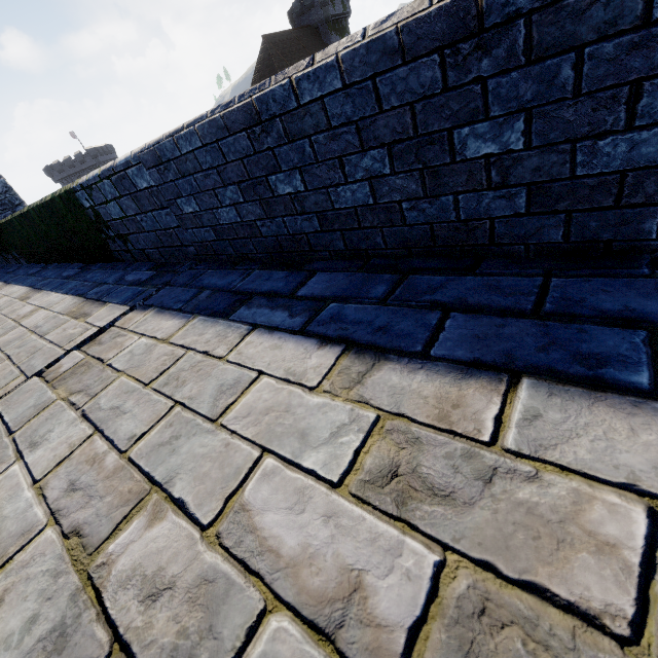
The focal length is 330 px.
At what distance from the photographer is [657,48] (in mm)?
932

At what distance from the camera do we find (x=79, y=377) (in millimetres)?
2131

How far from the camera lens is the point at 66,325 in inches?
121

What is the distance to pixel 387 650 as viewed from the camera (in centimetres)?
66

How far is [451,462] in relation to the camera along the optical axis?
0.91 m

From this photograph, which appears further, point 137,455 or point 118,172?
point 118,172

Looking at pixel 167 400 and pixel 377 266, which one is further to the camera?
pixel 377 266

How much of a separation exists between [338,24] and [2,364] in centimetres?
6985

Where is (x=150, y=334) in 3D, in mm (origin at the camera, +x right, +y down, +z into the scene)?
(-1229, 39, 2268)

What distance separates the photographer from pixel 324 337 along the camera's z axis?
1.58 metres

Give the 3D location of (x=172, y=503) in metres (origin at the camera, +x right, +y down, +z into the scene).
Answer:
(-0.54, 0.60, 1.13)

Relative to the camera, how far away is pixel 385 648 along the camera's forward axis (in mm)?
659

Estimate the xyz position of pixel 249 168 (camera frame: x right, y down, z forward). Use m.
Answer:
(-0.50, -1.01, 2.07)

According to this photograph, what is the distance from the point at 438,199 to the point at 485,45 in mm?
558

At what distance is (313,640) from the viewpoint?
2.35 feet

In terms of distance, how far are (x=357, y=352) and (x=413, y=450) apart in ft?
1.72

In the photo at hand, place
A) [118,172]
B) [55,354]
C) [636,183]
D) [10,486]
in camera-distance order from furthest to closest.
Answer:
[118,172] → [55,354] → [10,486] → [636,183]

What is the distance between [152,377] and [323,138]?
60.1 inches

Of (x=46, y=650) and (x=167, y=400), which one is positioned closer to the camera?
(x=46, y=650)

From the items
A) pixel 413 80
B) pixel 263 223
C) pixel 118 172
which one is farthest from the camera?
pixel 118 172

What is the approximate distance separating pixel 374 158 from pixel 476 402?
1218 mm

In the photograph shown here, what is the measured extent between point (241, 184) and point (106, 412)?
1587 mm

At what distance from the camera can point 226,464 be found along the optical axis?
3.70ft
